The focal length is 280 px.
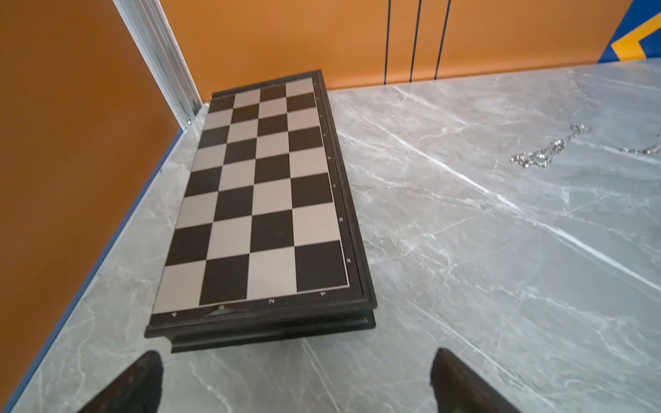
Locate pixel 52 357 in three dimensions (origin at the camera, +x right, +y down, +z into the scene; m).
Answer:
(-0.229, 0.117, 0.202)

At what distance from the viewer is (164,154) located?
0.424 metres

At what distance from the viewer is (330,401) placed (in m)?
0.179

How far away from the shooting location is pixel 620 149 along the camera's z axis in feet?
0.964

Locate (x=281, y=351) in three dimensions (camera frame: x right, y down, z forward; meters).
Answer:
(-0.036, 0.098, 0.198)

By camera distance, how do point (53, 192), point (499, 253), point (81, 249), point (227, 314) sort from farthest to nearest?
point (81, 249)
point (53, 192)
point (499, 253)
point (227, 314)

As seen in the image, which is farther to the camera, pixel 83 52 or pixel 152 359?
pixel 83 52

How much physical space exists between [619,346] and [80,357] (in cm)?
37.8

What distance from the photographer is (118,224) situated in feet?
1.095

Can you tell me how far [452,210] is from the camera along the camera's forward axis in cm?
26.5

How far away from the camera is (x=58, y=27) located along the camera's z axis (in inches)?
10.51

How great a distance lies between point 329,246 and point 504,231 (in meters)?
0.149

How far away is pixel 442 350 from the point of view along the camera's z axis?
0.097 meters

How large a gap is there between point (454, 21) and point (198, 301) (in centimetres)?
43.6

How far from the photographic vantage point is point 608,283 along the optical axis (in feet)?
0.710

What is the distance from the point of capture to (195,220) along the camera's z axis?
0.231 meters

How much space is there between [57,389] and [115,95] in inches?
12.51

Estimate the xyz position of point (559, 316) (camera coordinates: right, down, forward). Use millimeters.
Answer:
(150, 69, 204)

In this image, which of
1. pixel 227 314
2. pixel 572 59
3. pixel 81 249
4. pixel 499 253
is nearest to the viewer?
pixel 227 314

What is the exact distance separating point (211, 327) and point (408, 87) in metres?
0.371

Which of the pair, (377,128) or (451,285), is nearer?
(451,285)

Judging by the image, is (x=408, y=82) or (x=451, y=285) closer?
(x=451, y=285)

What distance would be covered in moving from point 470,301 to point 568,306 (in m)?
0.060
